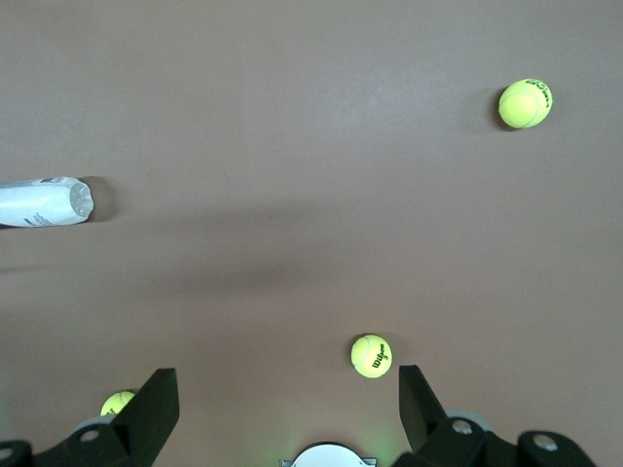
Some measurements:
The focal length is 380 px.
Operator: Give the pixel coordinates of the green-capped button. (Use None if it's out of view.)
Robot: None
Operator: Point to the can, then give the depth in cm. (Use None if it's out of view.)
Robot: (44, 202), 55.1 cm
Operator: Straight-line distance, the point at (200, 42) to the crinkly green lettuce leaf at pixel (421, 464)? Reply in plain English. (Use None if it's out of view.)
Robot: None
